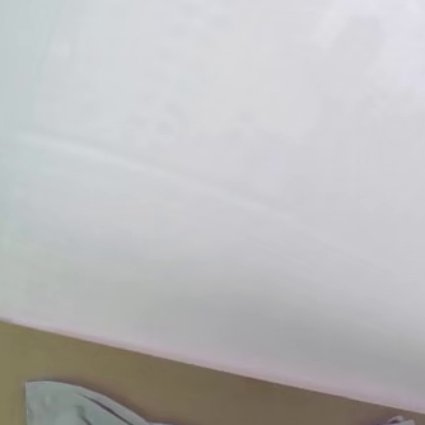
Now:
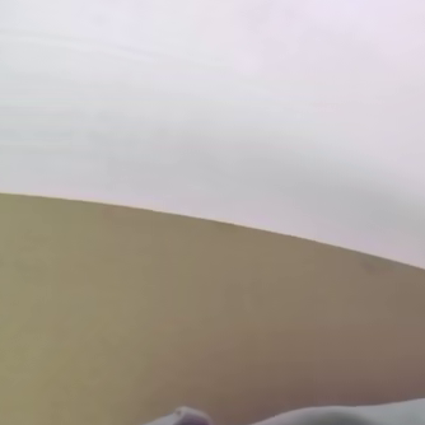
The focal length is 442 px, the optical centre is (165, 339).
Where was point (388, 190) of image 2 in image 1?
out of view
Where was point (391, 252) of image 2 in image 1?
[415, 399]
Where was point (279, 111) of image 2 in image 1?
[334, 277]
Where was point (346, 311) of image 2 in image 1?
out of view
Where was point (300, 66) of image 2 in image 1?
[367, 235]
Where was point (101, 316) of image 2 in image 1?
out of view
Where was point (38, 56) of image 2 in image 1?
[87, 198]
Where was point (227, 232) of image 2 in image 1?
[257, 389]
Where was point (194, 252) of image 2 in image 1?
[220, 417]
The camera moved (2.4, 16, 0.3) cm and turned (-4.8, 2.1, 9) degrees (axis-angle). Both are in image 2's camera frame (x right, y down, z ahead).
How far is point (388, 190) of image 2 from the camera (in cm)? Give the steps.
Same point in image 1: out of view, so can't triangulate
Depth ~ 69.6 cm
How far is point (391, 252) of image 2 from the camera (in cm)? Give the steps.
Same point in image 1: (415, 399)
Lens distortion: too large to triangulate
Depth ~ 83.3 cm
